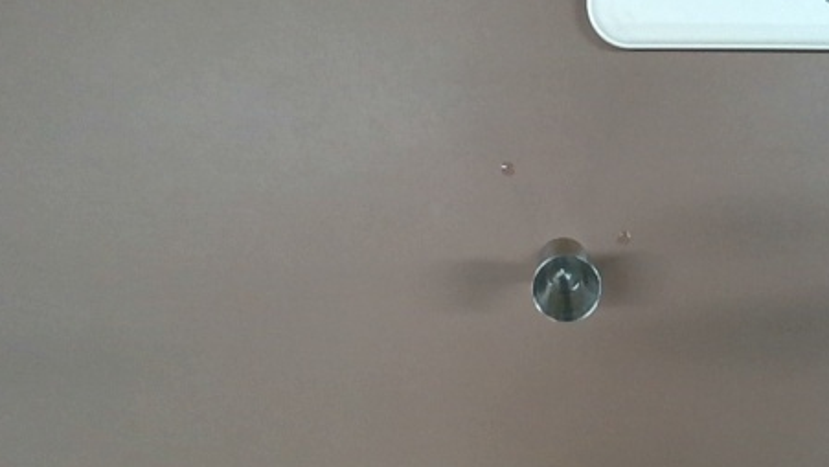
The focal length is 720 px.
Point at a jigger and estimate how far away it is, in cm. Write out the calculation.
Location: (567, 284)
Endpoints: (551, 319), (584, 253)
Size in pixels = sqrt((584 - 551)**2 + (319 - 253)**2) = 74 px
Actual size ~ 5.3 cm
Distance from the camera = focal length * actual size / size in pixels = 720 * 5.3 / 74 = 51.6 cm
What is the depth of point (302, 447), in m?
0.631
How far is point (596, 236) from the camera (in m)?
0.595
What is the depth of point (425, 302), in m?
0.607
